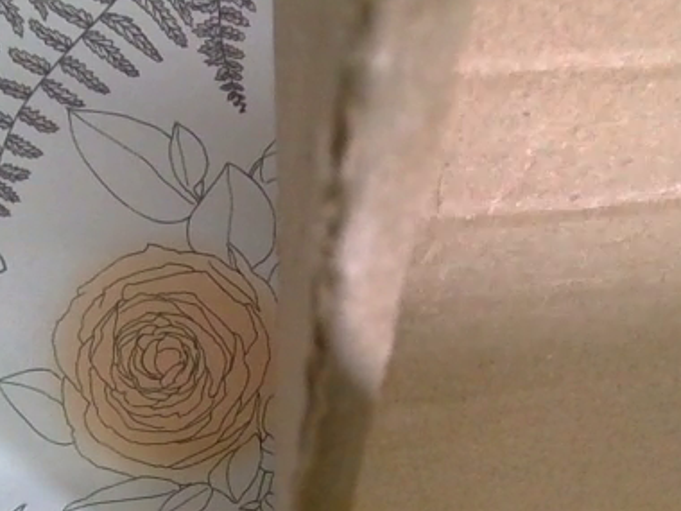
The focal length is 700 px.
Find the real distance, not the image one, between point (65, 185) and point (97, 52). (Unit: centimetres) 2.3 centimetres
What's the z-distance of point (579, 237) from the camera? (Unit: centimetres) 12.7 centimetres
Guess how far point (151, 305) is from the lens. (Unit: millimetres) 117 millimetres
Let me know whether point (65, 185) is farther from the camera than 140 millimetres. no
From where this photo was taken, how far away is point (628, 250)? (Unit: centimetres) 13.0 centimetres
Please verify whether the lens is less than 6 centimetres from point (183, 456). no
